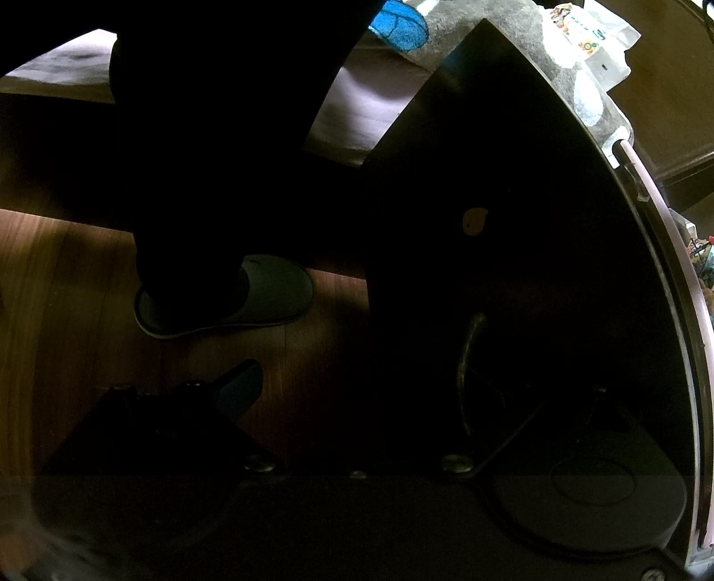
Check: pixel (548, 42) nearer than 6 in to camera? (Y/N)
N

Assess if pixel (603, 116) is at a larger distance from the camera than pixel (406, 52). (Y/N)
Y

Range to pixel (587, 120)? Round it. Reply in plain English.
From the viewpoint of this photo, pixel (587, 120) is 13 in away.

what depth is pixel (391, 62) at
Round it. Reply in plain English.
In this image, the depth of pixel (391, 62) is roughly 11 in.

